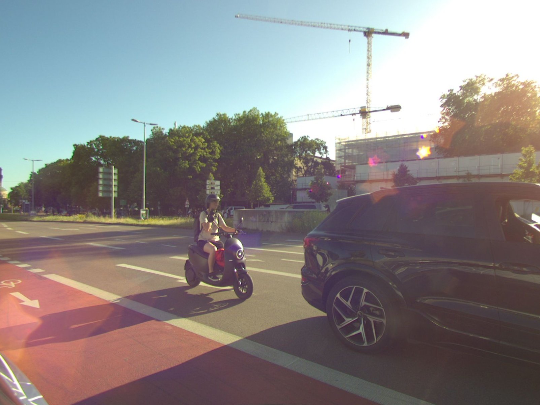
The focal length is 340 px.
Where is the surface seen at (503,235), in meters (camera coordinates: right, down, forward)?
(1.88, 0.26, 2.69)

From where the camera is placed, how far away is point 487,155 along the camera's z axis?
140ft

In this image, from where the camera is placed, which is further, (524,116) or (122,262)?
(524,116)

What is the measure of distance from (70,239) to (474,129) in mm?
53329

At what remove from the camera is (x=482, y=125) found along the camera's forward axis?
48.9m

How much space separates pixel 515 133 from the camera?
4906 cm

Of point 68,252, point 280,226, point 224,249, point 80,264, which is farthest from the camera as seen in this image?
point 280,226

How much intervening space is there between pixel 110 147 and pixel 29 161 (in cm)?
2803

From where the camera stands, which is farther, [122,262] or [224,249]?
[122,262]

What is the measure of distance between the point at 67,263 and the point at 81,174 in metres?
81.2

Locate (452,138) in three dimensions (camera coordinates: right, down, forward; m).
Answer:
(30.34, -10.28, 55.45)

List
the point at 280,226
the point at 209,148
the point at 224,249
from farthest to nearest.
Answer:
the point at 209,148 → the point at 280,226 → the point at 224,249

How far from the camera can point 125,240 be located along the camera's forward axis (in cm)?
1534

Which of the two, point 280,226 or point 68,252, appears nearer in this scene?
point 68,252

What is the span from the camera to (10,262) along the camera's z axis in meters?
9.48

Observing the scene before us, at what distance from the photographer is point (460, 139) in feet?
178

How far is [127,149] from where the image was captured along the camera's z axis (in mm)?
75928

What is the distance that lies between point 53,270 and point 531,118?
5641 centimetres

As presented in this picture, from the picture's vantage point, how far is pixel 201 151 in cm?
6972

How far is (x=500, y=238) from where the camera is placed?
265 cm

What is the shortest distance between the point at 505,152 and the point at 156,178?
5330 centimetres

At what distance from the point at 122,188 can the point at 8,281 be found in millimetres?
71736

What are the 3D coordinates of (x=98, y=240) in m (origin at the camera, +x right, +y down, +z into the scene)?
(-8.03, 1.71, 15.85)
